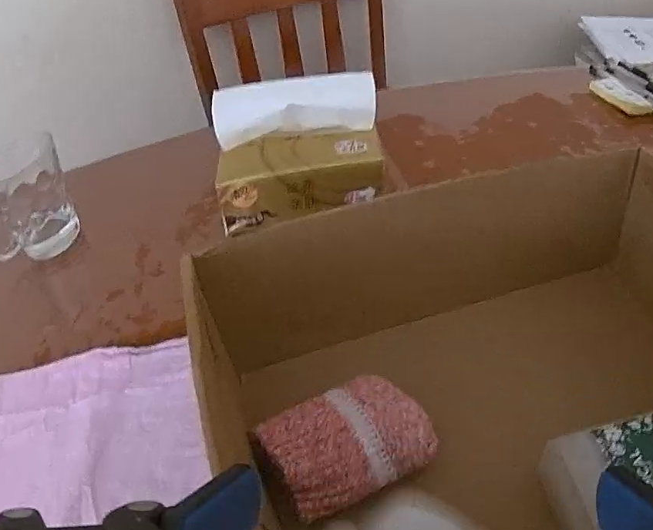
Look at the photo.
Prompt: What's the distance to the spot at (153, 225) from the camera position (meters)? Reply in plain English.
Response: The spot at (153, 225) lies at roughly 0.502 meters from the camera.

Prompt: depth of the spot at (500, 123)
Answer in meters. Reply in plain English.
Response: Seen from the camera, the spot at (500, 123) lies at a depth of 0.557 meters.

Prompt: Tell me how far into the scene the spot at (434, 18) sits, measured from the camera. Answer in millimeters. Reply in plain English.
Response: In this image, the depth of the spot at (434, 18) is roughly 1095 millimeters.

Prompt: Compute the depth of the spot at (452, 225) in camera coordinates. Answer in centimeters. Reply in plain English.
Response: The spot at (452, 225) sits 32.6 centimeters from the camera.

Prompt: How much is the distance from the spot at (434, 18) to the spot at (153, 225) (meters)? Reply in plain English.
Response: Going straight from the spot at (434, 18) to the spot at (153, 225) covers 0.839 meters.

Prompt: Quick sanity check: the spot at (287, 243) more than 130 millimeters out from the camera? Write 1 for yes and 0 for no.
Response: 1

